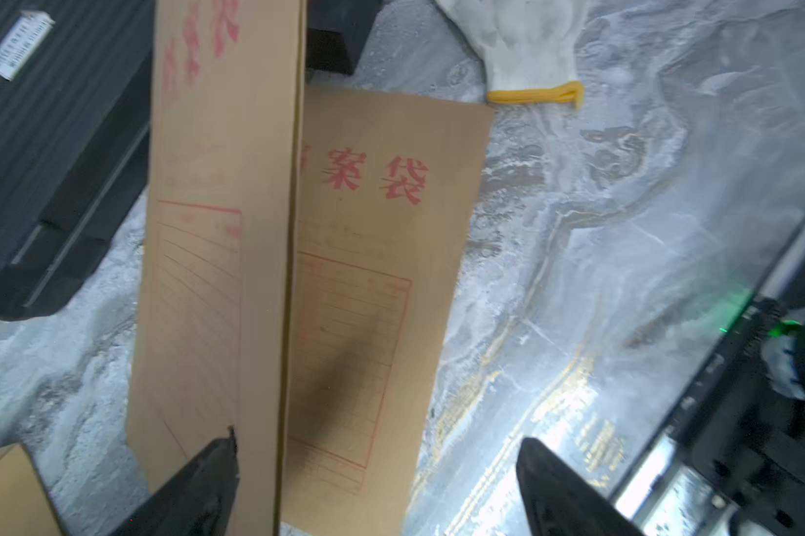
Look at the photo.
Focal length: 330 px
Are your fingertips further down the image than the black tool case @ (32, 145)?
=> yes
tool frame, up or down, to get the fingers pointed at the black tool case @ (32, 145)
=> up
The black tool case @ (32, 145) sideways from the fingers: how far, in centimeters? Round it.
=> 27 centimeters to the left
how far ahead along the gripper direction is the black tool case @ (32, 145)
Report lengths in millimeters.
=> 212 millimeters
